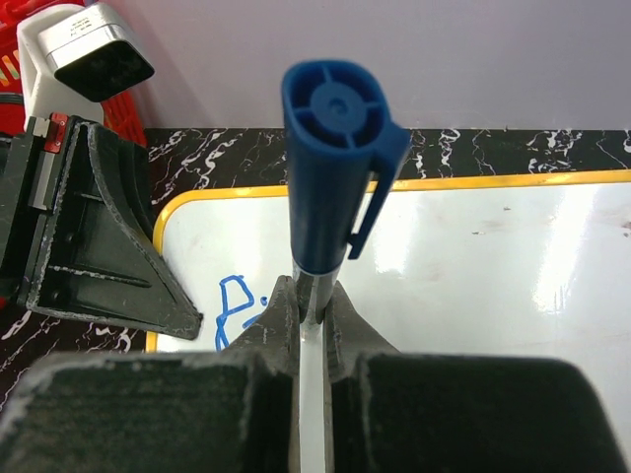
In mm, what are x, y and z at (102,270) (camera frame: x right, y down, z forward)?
(-114, 16, 202)

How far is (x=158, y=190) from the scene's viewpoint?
1.844 feet

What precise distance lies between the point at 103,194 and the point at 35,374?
0.605ft

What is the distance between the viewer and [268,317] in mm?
105

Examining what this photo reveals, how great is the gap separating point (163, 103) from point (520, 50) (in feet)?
1.805

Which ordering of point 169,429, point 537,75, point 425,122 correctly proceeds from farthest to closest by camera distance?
point 425,122 → point 537,75 → point 169,429

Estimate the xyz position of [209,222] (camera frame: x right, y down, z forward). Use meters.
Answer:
(-0.062, -0.010, 0.217)

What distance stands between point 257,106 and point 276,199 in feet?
1.497

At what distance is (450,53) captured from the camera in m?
0.485

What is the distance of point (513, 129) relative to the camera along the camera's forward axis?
535 mm

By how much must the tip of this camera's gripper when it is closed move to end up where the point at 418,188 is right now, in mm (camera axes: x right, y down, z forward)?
(52, -46, 46)

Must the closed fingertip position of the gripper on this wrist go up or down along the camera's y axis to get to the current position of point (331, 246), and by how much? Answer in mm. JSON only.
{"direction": "up", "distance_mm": 18}

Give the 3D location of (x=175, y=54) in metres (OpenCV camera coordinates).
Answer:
(-0.219, -0.284, 0.585)

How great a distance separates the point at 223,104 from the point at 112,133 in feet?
1.499

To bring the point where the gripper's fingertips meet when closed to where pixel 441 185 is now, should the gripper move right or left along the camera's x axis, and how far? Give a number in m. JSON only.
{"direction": "right", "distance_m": 0.063}

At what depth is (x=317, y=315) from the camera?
0.122m

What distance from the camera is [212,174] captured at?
57.0 centimetres

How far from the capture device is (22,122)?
42.1 cm

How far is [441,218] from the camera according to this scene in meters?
0.190

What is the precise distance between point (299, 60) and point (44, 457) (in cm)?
58.1

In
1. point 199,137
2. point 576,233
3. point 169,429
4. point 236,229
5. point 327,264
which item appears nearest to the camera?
point 169,429

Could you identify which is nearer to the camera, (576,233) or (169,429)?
(169,429)

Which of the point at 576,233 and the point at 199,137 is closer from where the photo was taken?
the point at 576,233

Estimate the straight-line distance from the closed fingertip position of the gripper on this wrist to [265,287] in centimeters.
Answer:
6.4

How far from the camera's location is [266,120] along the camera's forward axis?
0.635 metres

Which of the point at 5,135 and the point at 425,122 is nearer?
the point at 5,135

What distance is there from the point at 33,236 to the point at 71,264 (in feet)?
0.074
